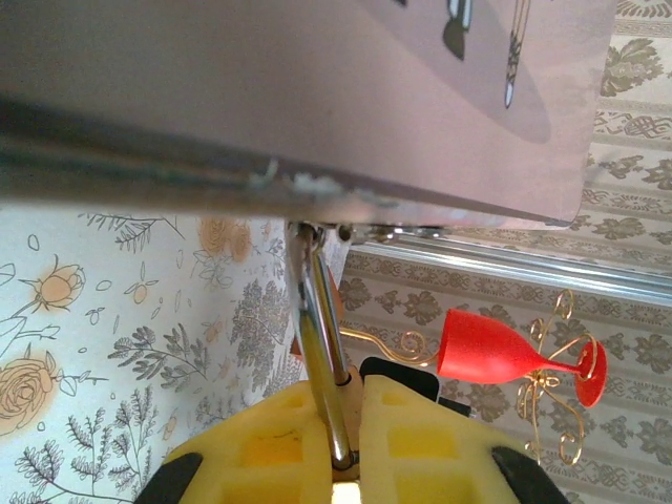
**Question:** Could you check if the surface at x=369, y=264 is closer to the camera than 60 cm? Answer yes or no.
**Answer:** no

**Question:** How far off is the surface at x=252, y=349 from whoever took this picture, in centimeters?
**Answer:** Roughly 36.4 cm from the viewpoint.

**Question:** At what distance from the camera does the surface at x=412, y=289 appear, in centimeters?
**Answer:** Close to 79.6 cm.

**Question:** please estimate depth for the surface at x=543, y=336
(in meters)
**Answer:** About 0.688 m from the camera.

